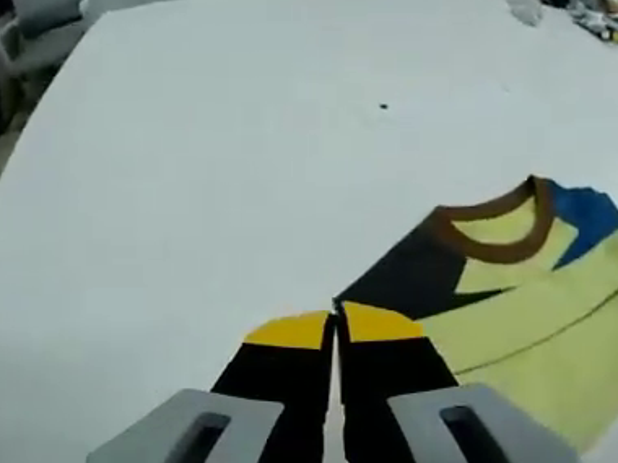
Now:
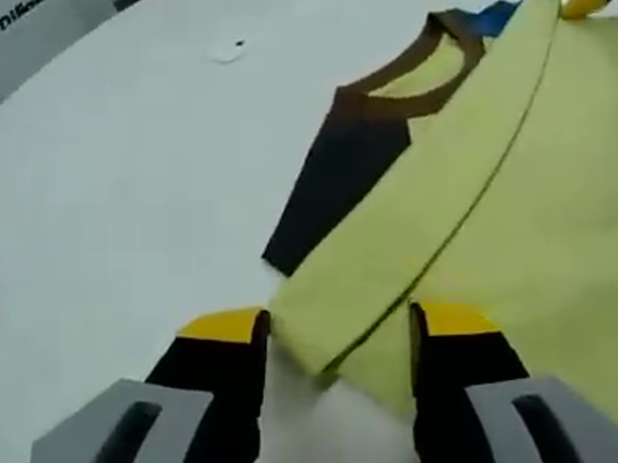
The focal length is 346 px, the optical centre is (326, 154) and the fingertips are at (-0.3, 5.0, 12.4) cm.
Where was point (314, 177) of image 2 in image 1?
[372, 282]
